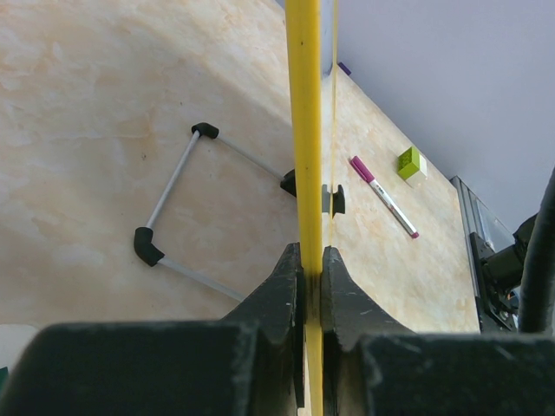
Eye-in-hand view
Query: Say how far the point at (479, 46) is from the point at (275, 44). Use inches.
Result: 16.5 in.
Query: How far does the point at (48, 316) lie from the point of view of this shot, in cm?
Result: 19.2 cm.
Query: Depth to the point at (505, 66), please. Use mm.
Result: 702 mm.
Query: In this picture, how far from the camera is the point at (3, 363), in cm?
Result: 17.2 cm.
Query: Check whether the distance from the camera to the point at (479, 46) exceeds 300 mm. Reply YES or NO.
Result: YES.
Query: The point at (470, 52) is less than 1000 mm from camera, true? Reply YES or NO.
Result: YES.
